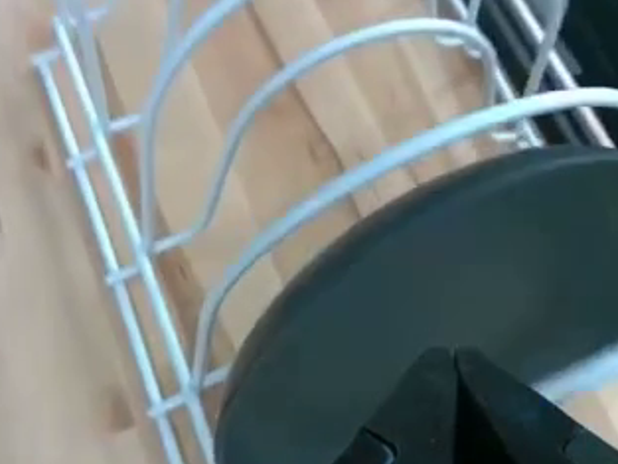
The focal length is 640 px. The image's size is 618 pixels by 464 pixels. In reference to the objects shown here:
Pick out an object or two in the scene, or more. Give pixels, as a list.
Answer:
- dark plate (457, 269)

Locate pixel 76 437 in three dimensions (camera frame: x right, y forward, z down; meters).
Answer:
(-0.105, 0.308, 0.094)

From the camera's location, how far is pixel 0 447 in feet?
1.001

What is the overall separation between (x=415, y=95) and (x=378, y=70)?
0.094 ft

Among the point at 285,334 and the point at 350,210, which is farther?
the point at 350,210

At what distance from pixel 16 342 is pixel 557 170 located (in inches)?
10.44

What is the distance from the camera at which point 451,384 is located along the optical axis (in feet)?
0.286

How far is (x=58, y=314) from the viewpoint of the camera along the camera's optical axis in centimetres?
33.2

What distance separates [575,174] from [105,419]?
0.240 meters

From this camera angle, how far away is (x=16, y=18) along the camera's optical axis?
0.406 metres

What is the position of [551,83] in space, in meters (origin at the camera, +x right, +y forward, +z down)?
(0.153, 0.395, -0.094)

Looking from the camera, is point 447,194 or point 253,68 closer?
point 447,194

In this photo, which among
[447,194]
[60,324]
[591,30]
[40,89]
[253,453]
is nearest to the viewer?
[447,194]

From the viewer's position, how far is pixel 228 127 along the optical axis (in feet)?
1.251

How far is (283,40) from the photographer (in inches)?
16.13

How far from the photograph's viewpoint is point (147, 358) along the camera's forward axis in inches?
12.62

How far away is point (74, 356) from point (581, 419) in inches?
10.04

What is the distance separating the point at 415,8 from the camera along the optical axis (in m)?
0.427
